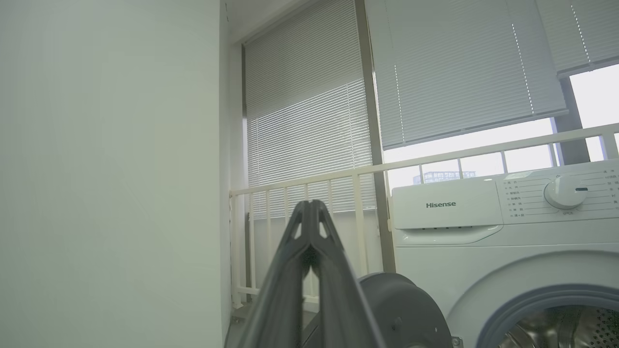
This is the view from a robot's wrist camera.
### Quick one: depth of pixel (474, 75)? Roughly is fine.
70 cm

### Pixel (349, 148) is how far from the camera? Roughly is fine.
90 cm

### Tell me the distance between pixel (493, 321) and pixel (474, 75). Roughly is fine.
65 cm

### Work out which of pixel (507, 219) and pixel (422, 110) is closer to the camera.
pixel (507, 219)

